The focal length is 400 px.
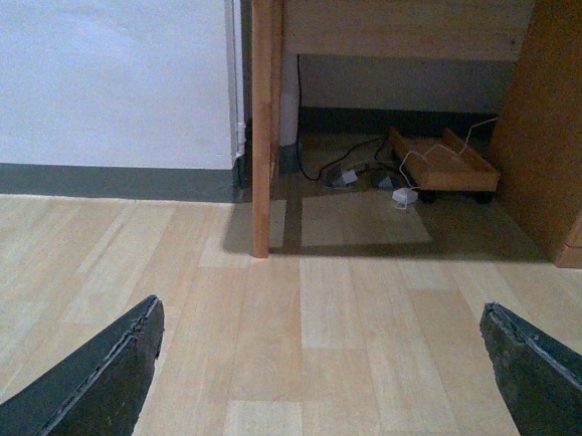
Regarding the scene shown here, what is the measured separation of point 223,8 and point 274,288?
67.6 cm

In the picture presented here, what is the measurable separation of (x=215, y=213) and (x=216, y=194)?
0.074 m

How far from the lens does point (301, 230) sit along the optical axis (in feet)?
3.625

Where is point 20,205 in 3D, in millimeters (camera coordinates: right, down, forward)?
(-811, -38, 1184)

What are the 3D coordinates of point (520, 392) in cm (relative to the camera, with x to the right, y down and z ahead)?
(4.9, 3.8, 8.5)

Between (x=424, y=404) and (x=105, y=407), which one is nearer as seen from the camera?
(x=105, y=407)

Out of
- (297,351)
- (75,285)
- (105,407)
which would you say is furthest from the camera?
(75,285)

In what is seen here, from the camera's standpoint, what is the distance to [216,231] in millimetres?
1087

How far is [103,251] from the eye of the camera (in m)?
0.997

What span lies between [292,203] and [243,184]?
0.540ft

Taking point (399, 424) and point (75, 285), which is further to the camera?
point (75, 285)

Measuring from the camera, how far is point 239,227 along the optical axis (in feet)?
3.617

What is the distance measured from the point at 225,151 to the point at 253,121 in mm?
357

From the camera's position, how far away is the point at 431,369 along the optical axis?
707mm

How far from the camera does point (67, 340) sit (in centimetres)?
73.3

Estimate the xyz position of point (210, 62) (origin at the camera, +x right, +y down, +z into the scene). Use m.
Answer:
(-0.205, -0.395, 1.027)

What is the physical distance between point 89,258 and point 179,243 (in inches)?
8.49

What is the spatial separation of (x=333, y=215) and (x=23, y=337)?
2.634 feet

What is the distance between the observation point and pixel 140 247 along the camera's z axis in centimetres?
101.4

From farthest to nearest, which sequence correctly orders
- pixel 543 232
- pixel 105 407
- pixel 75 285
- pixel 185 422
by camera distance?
pixel 543 232, pixel 75 285, pixel 185 422, pixel 105 407

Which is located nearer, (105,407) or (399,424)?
(105,407)

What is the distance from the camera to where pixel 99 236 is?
105.4cm

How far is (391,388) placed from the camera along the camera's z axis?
0.669 meters
